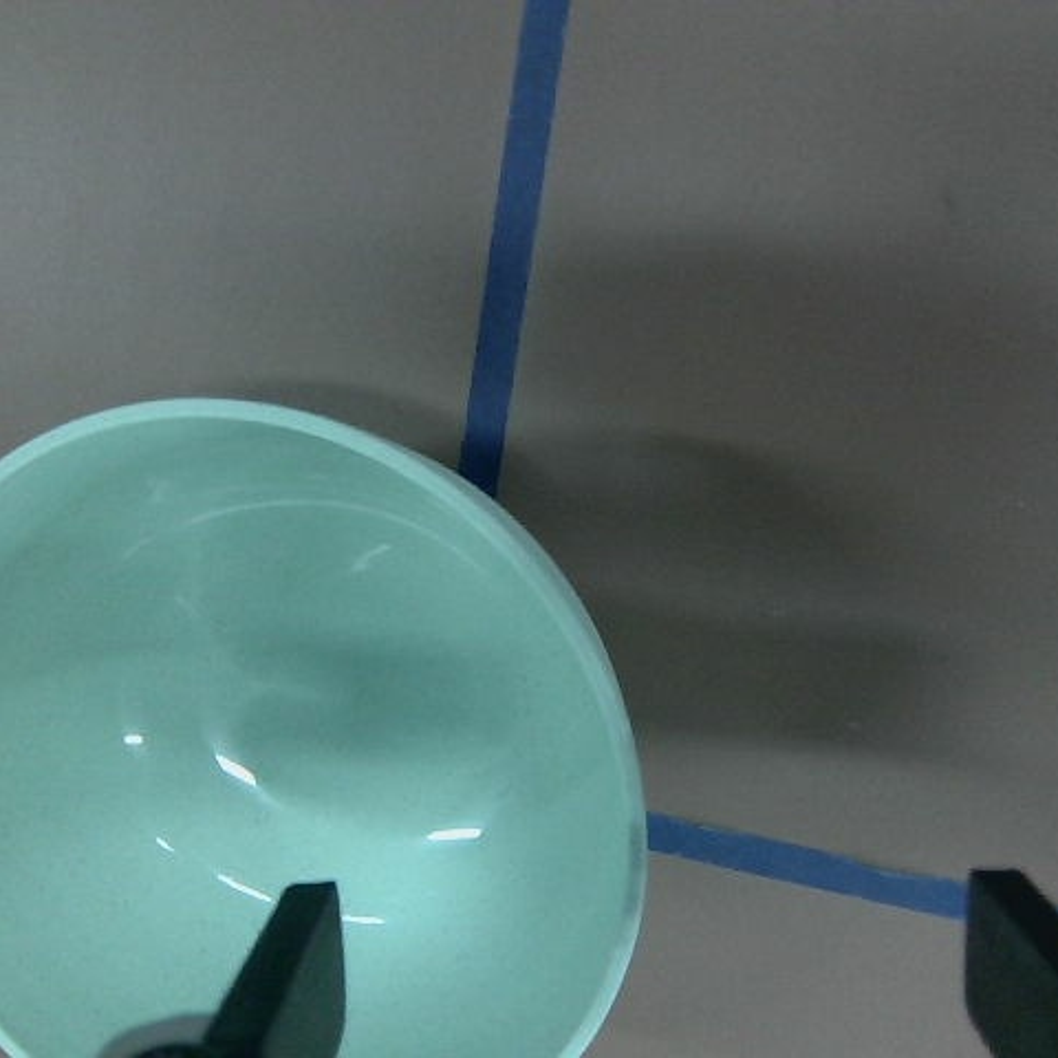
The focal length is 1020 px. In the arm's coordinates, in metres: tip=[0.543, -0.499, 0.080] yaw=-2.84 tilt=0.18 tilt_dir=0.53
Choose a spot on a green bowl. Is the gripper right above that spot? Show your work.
Green bowl: at (217, 651)
Going straight down, the gripper lands at: (654, 865)
Gap right in the image ≈ -0.106 m
Gap up in the image ≈ 0.019 m
Image right, in the arm's axes = (cos(yaw), sin(yaw)) = (cos(-2.84), sin(-2.84)) = (-0.955, -0.297)
Image up, in the arm's axes = (-sin(yaw), cos(yaw)) = (0.297, -0.955)
Move = gap right * image right + gap up * image up = -0.106 * (-0.955, -0.297) + 0.019 * (0.297, -0.955) = (0.107, 0.013) m
Goal = tip + move = (0.543, -0.499) + (0.107, 0.013) = (0.650, -0.486) m
Length of the move = sqrt(0.107^2 + 0.013^2) = 0.108 m
Lined up (within 0.02 m)? 0.108 >= 0.02, so no
